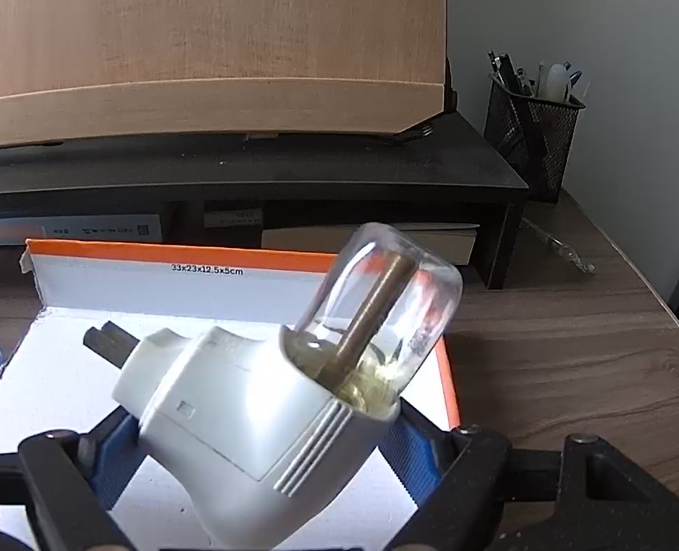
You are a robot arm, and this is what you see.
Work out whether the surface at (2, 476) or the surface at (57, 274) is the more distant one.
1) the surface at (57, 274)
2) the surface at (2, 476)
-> 1
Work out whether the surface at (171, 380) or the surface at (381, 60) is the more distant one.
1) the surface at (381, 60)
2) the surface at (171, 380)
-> 1
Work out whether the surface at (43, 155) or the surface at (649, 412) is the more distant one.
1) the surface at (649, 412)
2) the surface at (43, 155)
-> 2
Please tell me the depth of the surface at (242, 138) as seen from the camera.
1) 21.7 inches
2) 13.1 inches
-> 2
